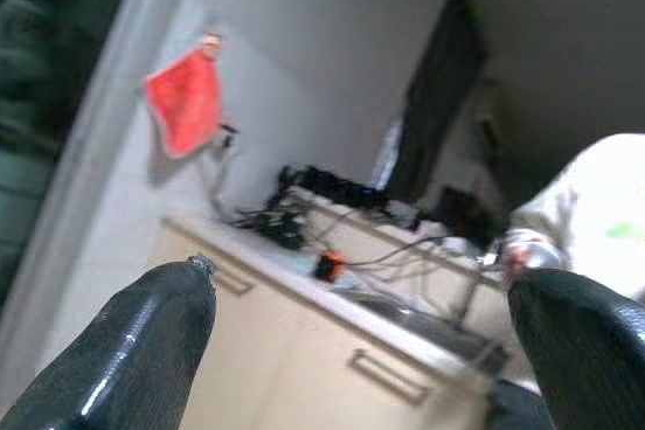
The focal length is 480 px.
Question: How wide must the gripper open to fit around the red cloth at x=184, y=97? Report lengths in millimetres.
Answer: It's about 174 millimetres across.

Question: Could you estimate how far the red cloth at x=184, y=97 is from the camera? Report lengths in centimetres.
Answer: Its depth is about 113.2 centimetres.

